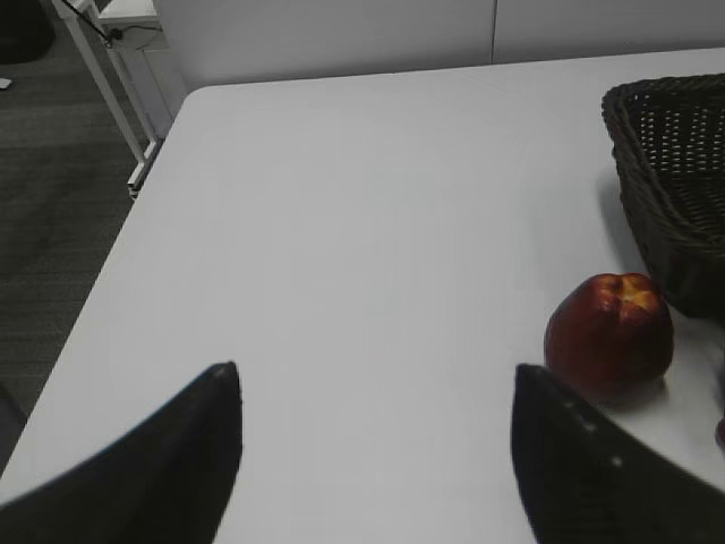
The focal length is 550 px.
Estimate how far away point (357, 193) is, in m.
0.55
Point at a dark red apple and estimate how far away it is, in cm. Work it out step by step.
Location: (610, 333)
Edge pixels: (579, 287), (637, 388)
Apparent size = sqrt((637 - 579)^2 + (388 - 287)^2) = 116 px
True size ≈ 7.1 cm
Depth = focal length * true size / apparent size = 550 * 7.1 / 116 = 33.7 cm
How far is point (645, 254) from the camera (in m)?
0.43
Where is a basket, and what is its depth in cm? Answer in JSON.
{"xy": [665, 124], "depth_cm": 46.4}
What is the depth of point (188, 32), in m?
0.68
